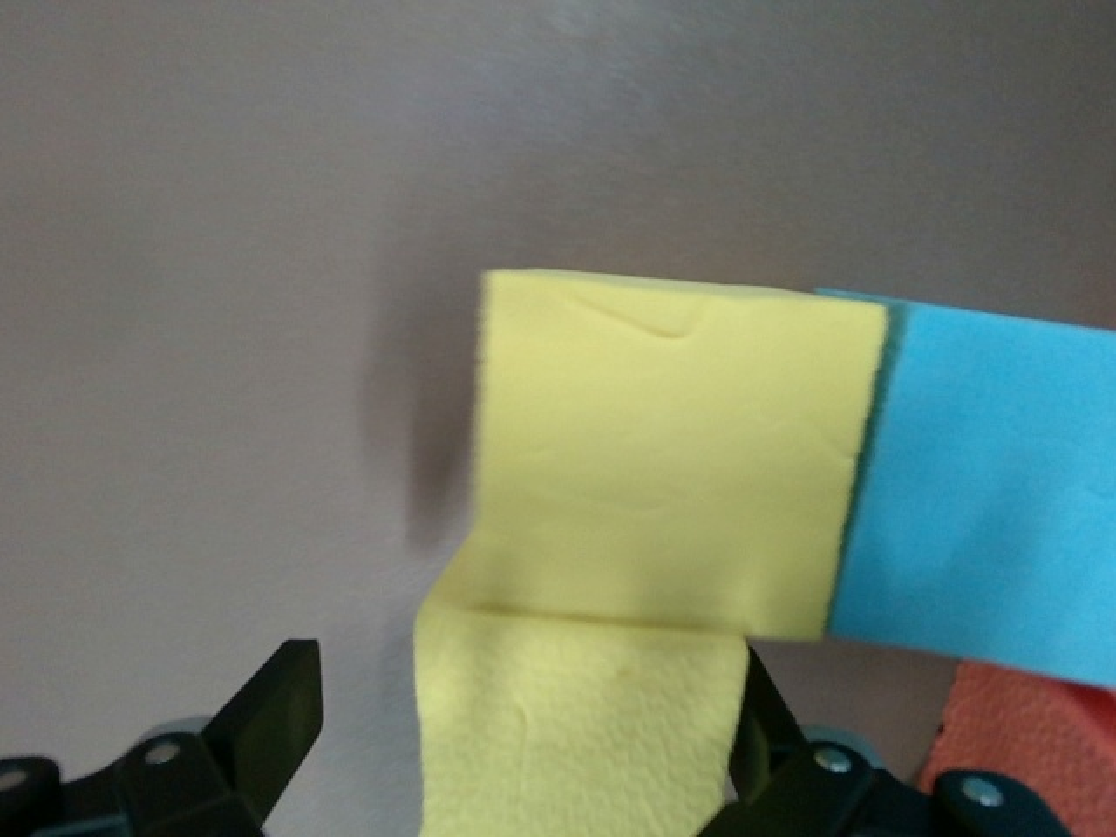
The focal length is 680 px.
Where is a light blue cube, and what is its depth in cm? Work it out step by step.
Position in the image: (984, 497)
Edge pixels: (971, 655), (1026, 322)
Apparent size = √((1026 - 971)² + (655 - 322)²) = 338 px
Real size ≈ 5.8 cm
Distance from the camera = focal length · real size / apparent size = 680 · 5.8 / 338 = 11.7 cm
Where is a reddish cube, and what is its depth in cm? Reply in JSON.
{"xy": [1029, 741], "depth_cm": 14.9}
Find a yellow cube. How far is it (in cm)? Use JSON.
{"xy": [576, 731], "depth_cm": 12.1}
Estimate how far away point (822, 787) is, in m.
0.10
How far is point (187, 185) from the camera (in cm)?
16.7
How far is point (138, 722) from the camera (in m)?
0.21
